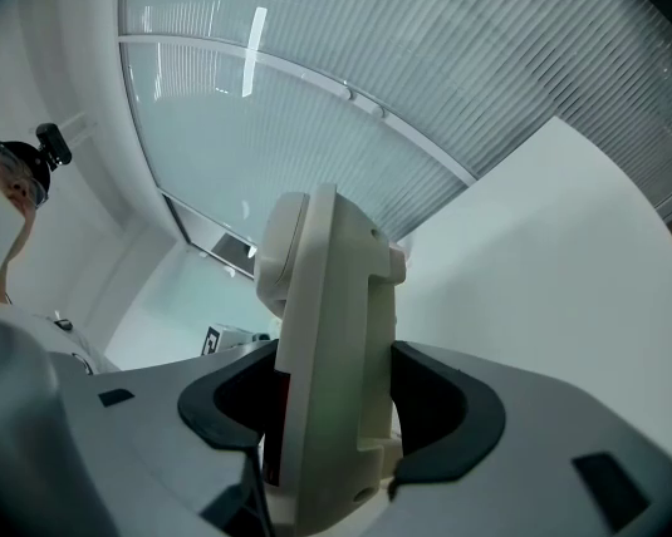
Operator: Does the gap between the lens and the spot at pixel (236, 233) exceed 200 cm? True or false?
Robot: false
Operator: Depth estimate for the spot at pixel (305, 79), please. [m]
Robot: It's 0.361 m away.
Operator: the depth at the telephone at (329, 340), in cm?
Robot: Estimated at 7.8 cm.
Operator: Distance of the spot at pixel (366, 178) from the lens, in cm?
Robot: 59.2 cm.
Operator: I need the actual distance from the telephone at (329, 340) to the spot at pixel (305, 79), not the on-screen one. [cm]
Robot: About 61.1 cm.
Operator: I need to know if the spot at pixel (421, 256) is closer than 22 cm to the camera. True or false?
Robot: false
